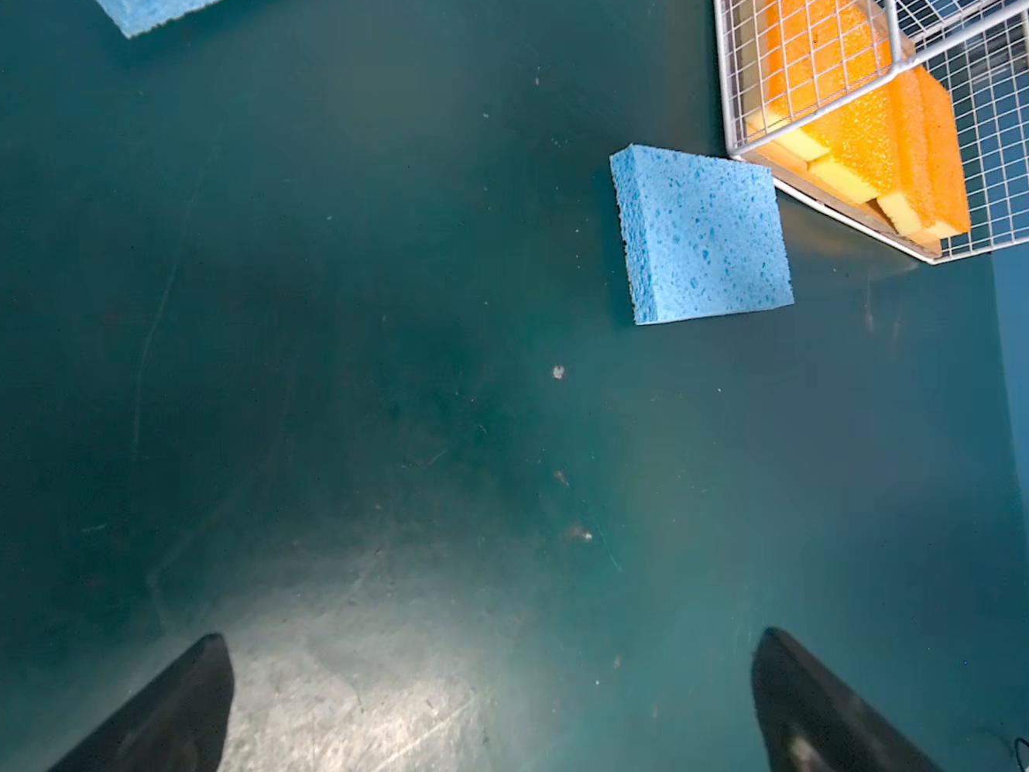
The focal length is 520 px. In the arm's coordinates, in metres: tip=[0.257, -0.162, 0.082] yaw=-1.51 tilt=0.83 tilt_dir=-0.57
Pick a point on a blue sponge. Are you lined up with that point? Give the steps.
Blue sponge: pixel (700, 215)
Where the gripper would land, going straight down: (352, 574)
Error right in the picture: about 0.156 m
Error up in the picture: about 0.135 m
Picture right, in the arm's axes = (cos(yaw), sin(yaw)) = (cos(-1.51), sin(-1.51)) = (0.061, -0.998)
Picture up, in the arm's axes = (-sin(yaw), cos(yaw)) = (0.998, 0.061)
Move = error right * picture right + error up * picture up = 0.156 * (0.061, -0.998) + 0.135 * (0.998, 0.061) = (0.144, -0.147) m
Target = tip + move = (0.257, -0.162) + (0.144, -0.147) = (0.401, -0.309) m
Distance to move = sqrt(0.144^2 + (-0.147)^2) = 0.206 m
Lined up (within 0.02 m)? 0.206 >= 0.02, so no
